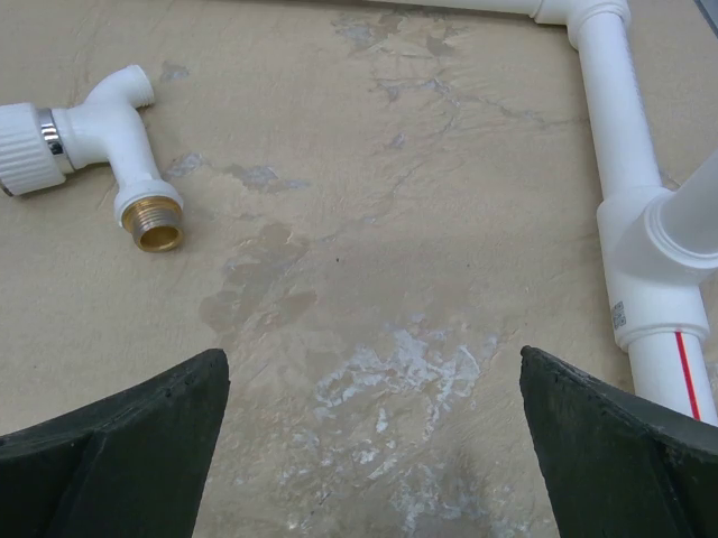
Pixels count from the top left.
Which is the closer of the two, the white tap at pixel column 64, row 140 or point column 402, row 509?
Point column 402, row 509.
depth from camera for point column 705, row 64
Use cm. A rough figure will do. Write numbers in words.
Twenty-nine centimetres.
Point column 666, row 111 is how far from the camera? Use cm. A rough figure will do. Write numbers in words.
Twenty-seven centimetres.
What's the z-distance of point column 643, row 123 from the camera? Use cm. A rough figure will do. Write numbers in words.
Twenty-three centimetres.
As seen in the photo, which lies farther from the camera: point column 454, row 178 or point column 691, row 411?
Point column 454, row 178.
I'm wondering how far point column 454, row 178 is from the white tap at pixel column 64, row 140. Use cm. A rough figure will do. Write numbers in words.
Eighteen centimetres.
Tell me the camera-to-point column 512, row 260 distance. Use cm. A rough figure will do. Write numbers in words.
Twenty-two centimetres.
